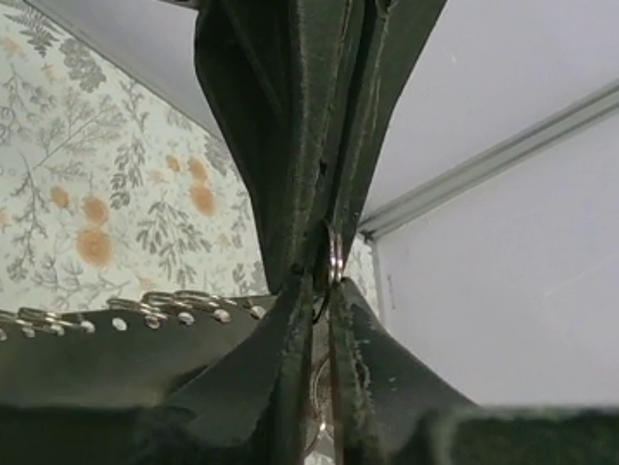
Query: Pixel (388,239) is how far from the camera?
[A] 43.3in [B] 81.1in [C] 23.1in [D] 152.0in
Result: A
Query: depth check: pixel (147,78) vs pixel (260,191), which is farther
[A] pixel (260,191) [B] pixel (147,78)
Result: B
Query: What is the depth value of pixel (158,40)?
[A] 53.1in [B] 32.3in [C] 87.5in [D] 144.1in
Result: B
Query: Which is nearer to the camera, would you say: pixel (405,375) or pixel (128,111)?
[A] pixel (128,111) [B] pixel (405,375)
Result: B
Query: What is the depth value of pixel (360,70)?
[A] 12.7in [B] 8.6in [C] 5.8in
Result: C
